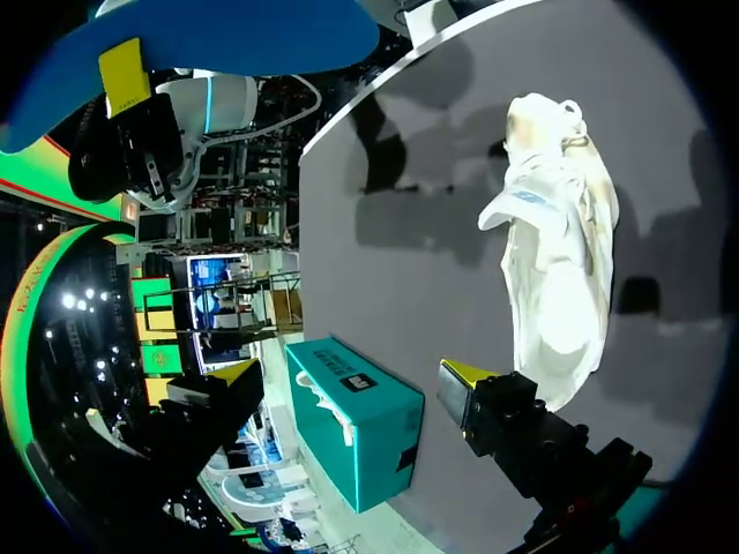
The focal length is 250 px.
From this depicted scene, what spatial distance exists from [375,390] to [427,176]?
371 millimetres

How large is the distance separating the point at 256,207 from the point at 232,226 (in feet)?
0.979

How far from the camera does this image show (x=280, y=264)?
138.38 inches

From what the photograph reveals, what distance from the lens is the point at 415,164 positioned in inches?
14.40

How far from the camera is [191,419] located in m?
0.049

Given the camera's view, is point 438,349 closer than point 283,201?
Yes

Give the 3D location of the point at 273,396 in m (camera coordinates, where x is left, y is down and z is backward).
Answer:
(2.045, 2.758, -4.877)

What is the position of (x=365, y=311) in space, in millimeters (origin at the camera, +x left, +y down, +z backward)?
(-7, 74, -521)

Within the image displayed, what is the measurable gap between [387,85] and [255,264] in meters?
4.016

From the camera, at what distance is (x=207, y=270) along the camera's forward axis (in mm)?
4873

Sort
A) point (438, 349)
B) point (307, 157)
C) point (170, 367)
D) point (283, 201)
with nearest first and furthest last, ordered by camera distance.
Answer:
point (438, 349) → point (307, 157) → point (283, 201) → point (170, 367)

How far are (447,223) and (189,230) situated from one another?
7.195 ft

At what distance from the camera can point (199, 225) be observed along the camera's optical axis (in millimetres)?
1794

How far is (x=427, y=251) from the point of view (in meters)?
0.362

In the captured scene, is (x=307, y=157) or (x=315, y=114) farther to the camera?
(x=315, y=114)

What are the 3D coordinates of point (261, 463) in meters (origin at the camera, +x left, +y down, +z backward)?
(2.260, 4.205, -3.952)

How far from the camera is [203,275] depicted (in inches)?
190.15

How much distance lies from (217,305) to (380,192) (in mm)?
5258

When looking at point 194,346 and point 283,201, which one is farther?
point 194,346

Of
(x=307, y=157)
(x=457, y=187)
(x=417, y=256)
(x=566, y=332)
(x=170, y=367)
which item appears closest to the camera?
(x=566, y=332)

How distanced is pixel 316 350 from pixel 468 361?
0.388 m

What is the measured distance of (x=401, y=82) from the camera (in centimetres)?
36.2

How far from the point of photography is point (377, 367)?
1.618 feet
